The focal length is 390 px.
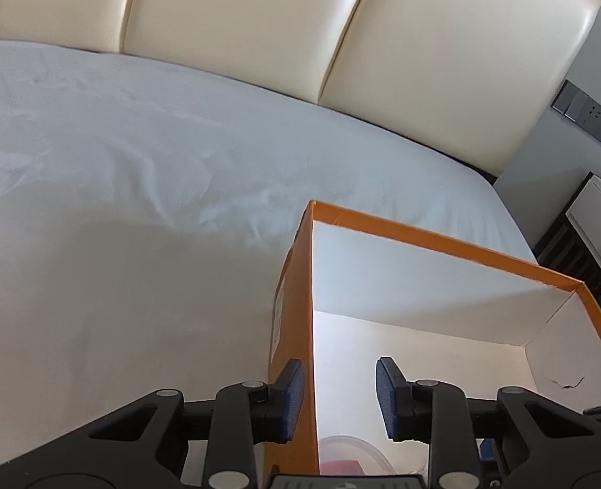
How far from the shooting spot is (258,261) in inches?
15.06

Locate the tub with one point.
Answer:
(351, 454)

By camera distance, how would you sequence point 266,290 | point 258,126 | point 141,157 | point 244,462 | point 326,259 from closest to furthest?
point 244,462, point 326,259, point 266,290, point 141,157, point 258,126

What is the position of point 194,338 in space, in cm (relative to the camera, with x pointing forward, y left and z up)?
(29.3, 8.4, -7.2)

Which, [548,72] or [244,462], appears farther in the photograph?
[548,72]

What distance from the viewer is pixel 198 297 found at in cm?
32.7

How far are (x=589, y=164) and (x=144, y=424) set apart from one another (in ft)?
3.72

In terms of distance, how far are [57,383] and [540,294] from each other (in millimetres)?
429

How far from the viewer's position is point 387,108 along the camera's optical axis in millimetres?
764

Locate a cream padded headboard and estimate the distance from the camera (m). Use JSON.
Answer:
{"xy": [344, 28], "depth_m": 0.676}

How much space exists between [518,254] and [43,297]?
2.151ft

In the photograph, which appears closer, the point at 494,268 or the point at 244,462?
the point at 244,462

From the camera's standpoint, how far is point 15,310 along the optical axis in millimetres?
253

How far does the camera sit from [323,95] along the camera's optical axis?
2.522 ft

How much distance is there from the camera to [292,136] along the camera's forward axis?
62.3 centimetres

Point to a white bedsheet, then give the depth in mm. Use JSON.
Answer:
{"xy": [80, 212], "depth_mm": 360}

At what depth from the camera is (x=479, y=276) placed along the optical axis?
1.052ft

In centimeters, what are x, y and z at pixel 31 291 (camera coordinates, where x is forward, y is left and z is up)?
(27.2, 22.9, -3.4)

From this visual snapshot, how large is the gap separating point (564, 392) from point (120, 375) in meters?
0.40

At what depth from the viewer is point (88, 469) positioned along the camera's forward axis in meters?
0.06
